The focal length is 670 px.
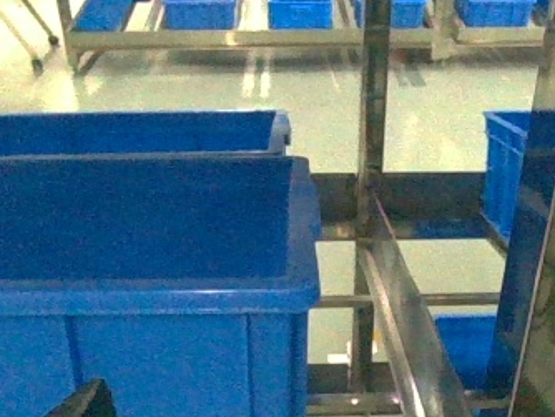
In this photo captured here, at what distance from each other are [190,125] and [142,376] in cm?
66.1

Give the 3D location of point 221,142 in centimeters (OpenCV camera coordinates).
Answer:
(-8.1, -9.8, 101.8)

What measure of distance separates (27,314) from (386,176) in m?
0.765

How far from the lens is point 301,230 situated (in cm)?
46.6

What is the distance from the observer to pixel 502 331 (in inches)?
12.27

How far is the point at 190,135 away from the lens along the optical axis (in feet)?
3.347

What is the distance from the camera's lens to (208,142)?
1020 millimetres

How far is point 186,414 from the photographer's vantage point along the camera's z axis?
1.328ft

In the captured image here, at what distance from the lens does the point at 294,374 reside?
16.21 inches

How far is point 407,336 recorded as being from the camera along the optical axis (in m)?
0.672

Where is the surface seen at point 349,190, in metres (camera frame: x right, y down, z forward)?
(0.116, -0.029, 1.072)

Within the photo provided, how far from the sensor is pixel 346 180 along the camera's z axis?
1067 millimetres

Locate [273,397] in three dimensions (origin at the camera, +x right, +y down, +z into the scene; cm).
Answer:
(-0.2, 11.4, 40.1)

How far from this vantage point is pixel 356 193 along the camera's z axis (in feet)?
3.506
